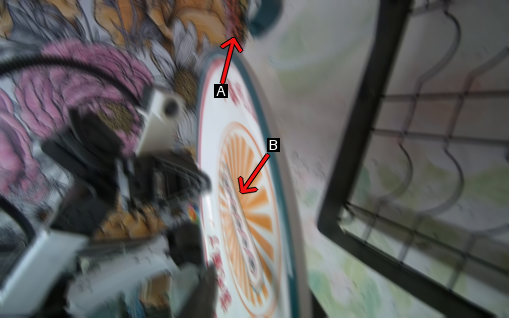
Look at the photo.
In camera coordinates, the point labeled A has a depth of 628 millimetres.
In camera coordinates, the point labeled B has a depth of 119 millimetres.
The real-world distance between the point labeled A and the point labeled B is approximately 645 millimetres.
